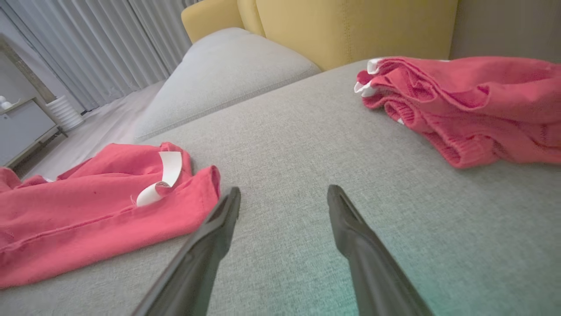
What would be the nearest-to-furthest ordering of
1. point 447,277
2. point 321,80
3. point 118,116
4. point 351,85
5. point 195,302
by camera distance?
point 195,302 < point 447,277 < point 351,85 < point 321,80 < point 118,116

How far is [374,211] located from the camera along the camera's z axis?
0.481 ft

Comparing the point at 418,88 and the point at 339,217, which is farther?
the point at 418,88

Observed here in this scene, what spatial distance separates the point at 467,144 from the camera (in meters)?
0.139

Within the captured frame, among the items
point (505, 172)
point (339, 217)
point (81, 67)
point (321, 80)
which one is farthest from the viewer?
point (81, 67)

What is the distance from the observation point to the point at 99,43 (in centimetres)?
278.5

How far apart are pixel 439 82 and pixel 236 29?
2.186 meters

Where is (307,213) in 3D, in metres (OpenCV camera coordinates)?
(0.019, 0.028, 0.157)

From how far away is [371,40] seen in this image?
476mm

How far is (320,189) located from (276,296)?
0.269 ft

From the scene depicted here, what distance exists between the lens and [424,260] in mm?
119

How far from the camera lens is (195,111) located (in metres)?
0.541

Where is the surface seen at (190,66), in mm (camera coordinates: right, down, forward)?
(-379, -453, 893)

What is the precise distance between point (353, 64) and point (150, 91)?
3202 millimetres

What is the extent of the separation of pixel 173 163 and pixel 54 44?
13.624 ft

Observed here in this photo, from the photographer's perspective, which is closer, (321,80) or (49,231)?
(49,231)

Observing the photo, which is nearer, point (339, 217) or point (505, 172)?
point (339, 217)

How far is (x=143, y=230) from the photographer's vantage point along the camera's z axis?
175 millimetres

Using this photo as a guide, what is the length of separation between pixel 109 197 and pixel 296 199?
0.186 metres

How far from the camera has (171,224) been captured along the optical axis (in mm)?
170

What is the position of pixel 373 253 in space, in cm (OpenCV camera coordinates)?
(3.0, 2.6, 7.0)

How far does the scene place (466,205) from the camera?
134 millimetres
